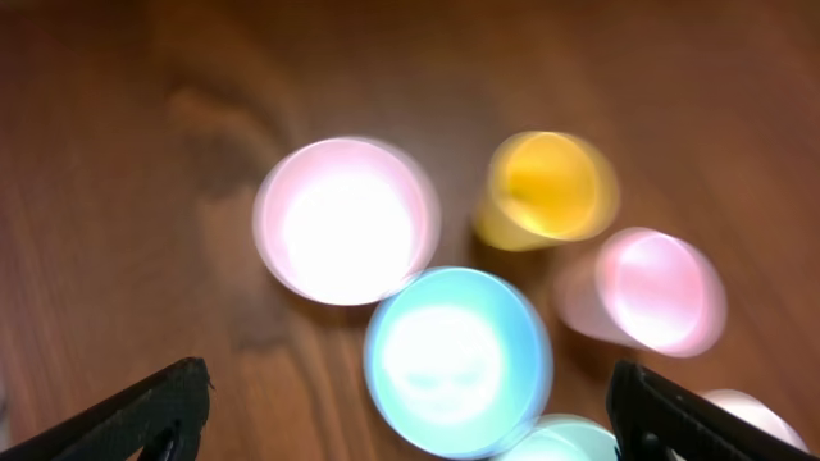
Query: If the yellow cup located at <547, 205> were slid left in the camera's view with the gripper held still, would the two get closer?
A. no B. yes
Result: B.
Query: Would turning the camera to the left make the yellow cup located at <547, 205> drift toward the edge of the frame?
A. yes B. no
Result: A.
